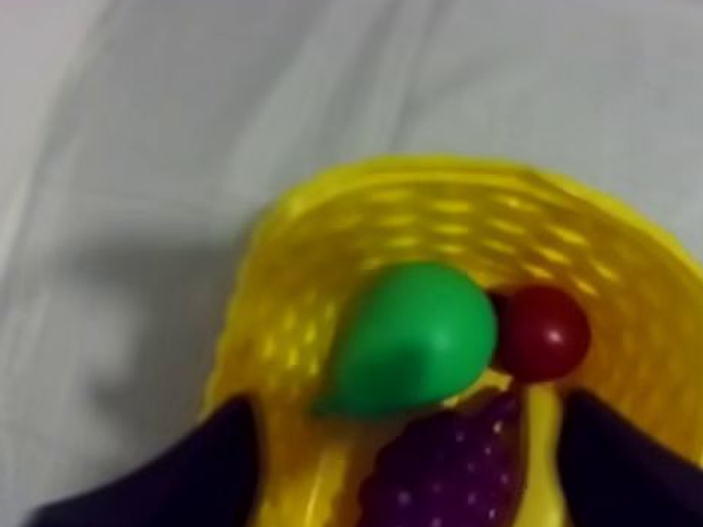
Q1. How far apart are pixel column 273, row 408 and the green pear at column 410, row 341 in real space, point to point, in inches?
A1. About 2.8 inches

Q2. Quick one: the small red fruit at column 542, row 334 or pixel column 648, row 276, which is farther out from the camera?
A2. The small red fruit at column 542, row 334

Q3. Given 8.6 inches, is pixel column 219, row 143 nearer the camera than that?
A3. No

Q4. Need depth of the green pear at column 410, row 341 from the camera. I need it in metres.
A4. About 0.264 metres

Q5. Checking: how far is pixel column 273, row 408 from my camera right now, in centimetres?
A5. About 26.4 centimetres

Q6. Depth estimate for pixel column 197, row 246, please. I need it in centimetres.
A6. About 35.3 centimetres

